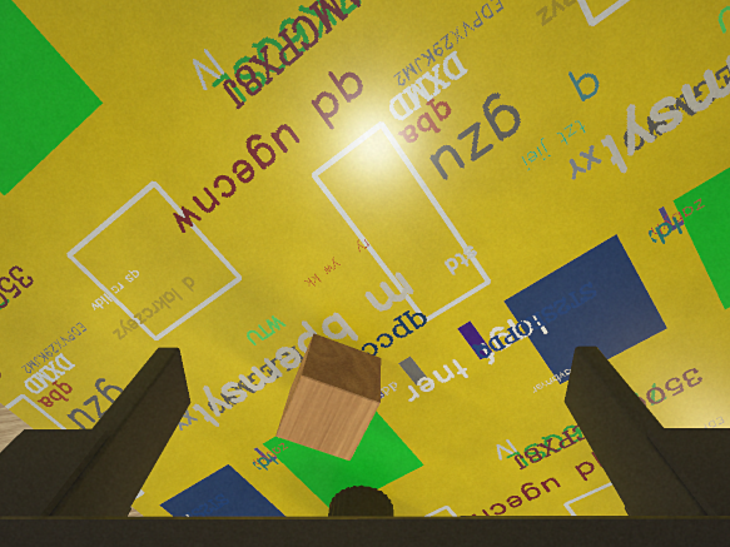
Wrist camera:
1. Between the spot at [358, 249] and the spot at [43, 378], which is further from where the shot was taken?
the spot at [43, 378]
2. Between the block at [332, 398] and the spot at [232, 398], which is further from where the shot was taken?
the spot at [232, 398]
3. Range to the spot at [555, 150] in centimeters? Roughly is fine. Say it as you would aloud.
sixteen centimetres
4. Q: distance between the block at [332, 398] and the spot at [43, 378] in centimeters? Roughly is fine. Say it as you would aloud.
fourteen centimetres
5. how far is the spot at [78, 120] from the spot at [343, 8] in real life
I need it in centimeters. Roughly is fine. Say it as you would aloud.
ten centimetres
6. Looking at this photo, what's the depth of the spot at [343, 8] in centimeters? Roughly is fine. Say it as you would aloud.
fifteen centimetres
7. What is the true 3D distance from the spot at [358, 249] to the spot at [232, 398] in centimeters? Roughly is fine. Say it as you would aloud.
nine centimetres
